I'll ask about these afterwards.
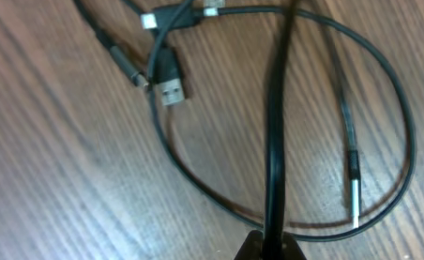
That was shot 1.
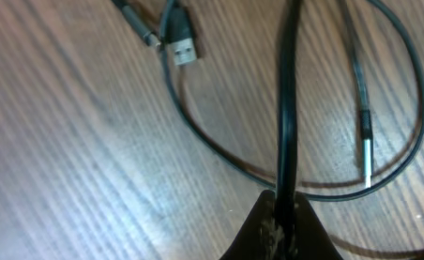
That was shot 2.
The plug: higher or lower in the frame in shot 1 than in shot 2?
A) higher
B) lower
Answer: B
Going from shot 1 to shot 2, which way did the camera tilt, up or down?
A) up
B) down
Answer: B
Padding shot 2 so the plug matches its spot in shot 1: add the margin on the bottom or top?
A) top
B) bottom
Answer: A
